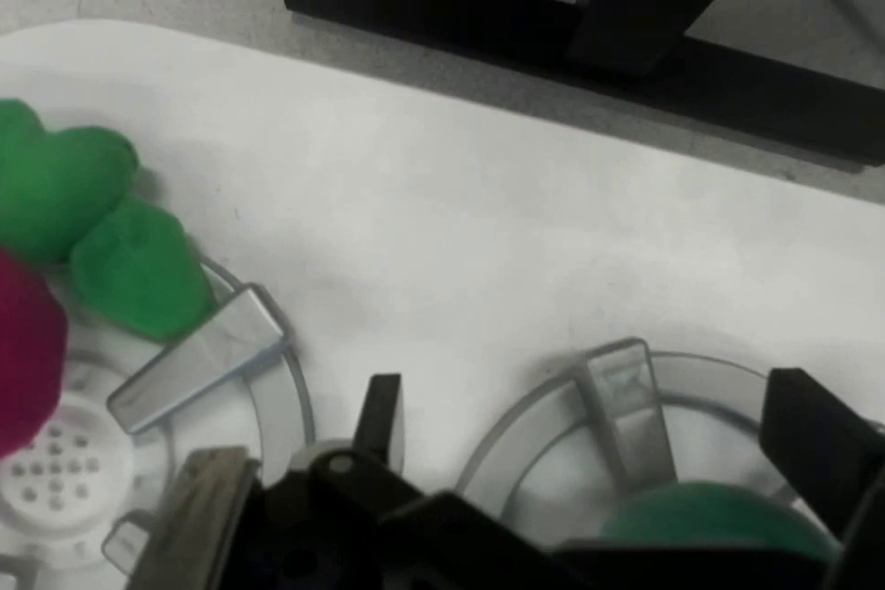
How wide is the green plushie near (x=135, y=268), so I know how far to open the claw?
About 3.4 centimetres
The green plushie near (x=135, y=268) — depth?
About 17.2 centimetres
